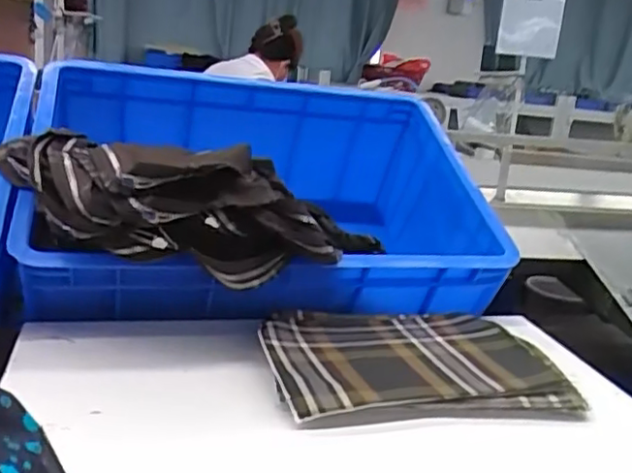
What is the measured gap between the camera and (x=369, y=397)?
503mm

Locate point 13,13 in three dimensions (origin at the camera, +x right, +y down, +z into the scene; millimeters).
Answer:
(-420, -310, 879)

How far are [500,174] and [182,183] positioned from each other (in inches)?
30.40

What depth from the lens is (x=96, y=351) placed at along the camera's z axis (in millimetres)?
564

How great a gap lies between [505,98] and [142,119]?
1.817m

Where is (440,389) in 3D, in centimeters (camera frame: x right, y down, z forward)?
(10.3, 12.6, 52.3)

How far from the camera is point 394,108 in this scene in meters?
0.917

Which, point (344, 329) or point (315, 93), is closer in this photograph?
point (344, 329)

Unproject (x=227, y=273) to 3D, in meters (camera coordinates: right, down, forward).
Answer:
(-0.077, 0.032, 0.547)

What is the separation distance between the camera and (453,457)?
0.503 m

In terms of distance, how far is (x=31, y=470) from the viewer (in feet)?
0.831

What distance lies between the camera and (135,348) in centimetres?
57.7

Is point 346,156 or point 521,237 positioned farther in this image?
point 521,237

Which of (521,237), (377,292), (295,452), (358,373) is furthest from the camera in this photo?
(521,237)

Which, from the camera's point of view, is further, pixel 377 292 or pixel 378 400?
pixel 377 292

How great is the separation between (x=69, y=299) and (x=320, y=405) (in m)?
0.270

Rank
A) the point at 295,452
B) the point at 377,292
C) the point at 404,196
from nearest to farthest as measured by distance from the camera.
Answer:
the point at 295,452 → the point at 377,292 → the point at 404,196

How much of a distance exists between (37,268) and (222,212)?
0.176 meters

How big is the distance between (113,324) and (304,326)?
188 millimetres

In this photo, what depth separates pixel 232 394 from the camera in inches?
20.72

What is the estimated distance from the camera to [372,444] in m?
0.492

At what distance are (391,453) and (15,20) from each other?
2.577 ft

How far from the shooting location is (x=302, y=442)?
0.483 meters
